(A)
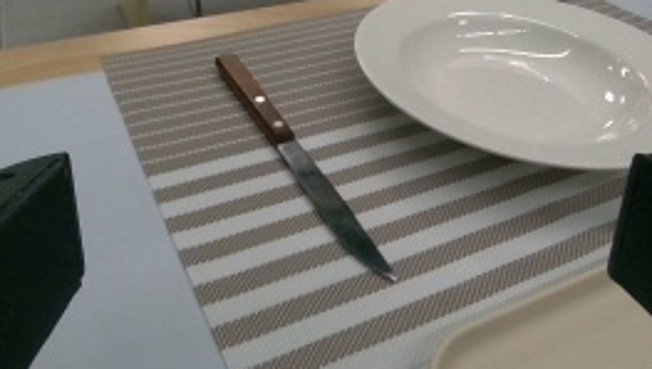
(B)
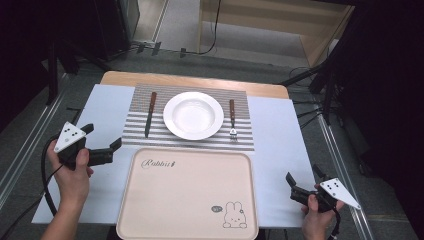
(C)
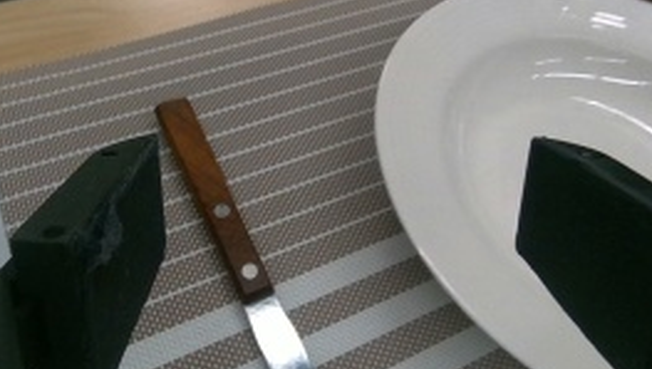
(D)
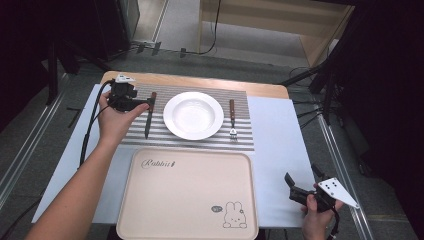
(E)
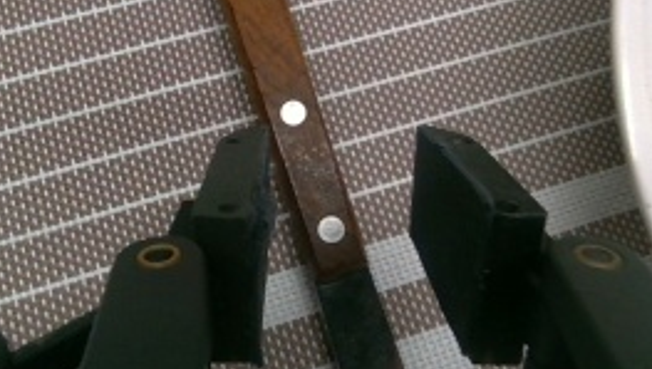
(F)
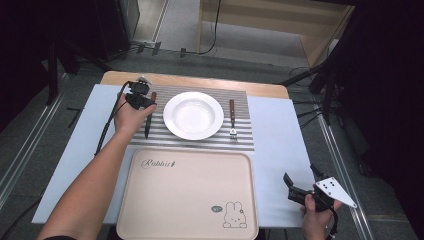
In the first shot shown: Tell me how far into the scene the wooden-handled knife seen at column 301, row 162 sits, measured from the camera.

29.9 cm

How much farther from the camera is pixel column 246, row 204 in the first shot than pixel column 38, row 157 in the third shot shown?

5.3 cm

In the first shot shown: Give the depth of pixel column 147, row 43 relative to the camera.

43.8 cm

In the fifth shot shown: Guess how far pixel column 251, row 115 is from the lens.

13.2 cm

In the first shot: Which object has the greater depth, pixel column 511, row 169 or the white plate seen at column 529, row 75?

The white plate seen at column 529, row 75

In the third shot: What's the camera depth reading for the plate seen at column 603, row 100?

28.0 cm

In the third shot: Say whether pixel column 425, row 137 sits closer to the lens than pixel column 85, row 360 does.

No

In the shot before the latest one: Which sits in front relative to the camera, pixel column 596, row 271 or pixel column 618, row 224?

Pixel column 596, row 271

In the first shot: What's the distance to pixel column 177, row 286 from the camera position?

23.6 cm

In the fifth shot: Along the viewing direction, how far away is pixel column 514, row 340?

8.3 cm

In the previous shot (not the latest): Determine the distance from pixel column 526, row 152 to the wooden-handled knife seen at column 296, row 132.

6.0 cm

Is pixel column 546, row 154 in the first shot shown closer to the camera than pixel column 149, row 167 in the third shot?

No

